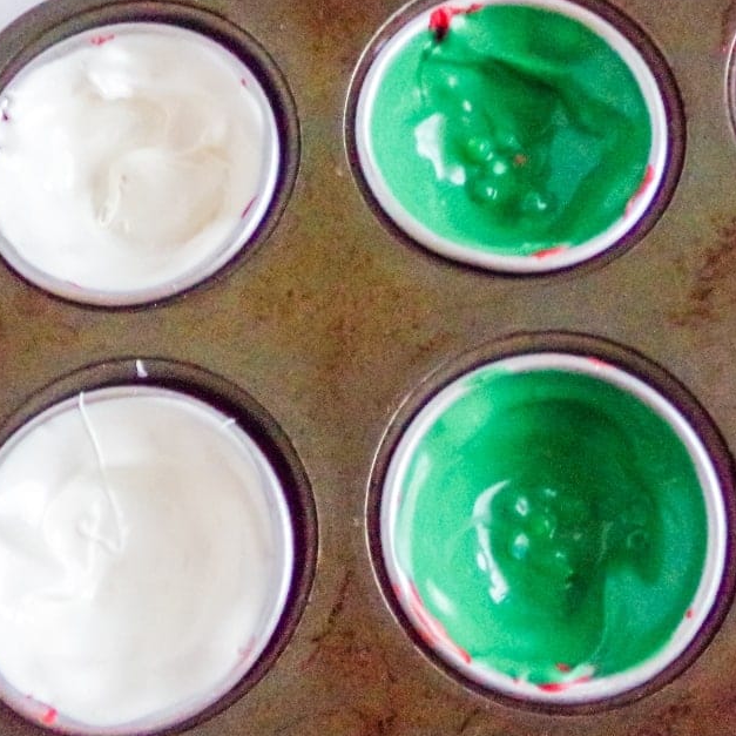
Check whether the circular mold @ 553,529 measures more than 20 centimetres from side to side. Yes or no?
no
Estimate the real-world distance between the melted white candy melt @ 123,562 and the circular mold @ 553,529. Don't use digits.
eight centimetres
